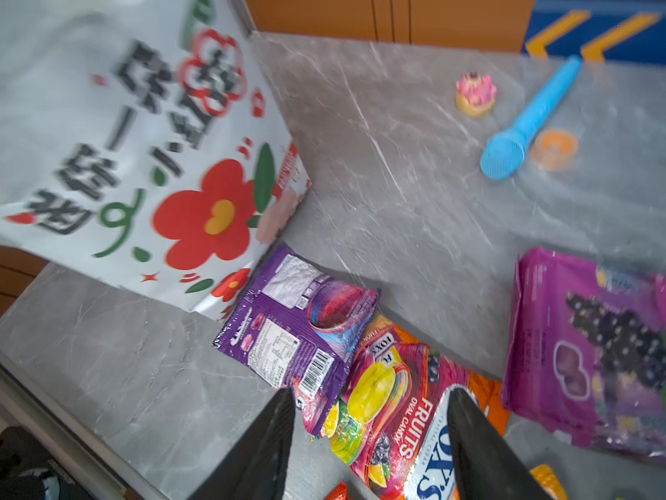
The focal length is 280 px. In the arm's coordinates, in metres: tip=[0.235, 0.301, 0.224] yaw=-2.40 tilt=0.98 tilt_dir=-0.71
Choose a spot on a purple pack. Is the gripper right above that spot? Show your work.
Purple pack: pixel (633, 373)
Spot straight below the gripper: (402, 405)
Gap right in the picture ~ 0.175 m
Gap up in the picture ~ 0.018 m
Picture right, in the arm's axes = (cos(yaw), sin(yaw)) = (cos(-2.40), sin(-2.40)) = (-0.737, -0.675)
Picture up, in the arm's axes = (-sin(yaw), cos(yaw)) = (0.675, -0.737)
Move = gap right * picture right + gap up * picture up = 0.175 * (-0.737, -0.675) + 0.018 * (0.675, -0.737) = (-0.117, -0.131) m
New position = tip + move = (0.235, 0.301) + (-0.117, -0.131) = (0.118, 0.170) m
Distance to move = sqrt((-0.117)**2 + (-0.131)**2) = 0.176 m
Lined up (within 0.02 m)? 0.176 >= 0.02, so no
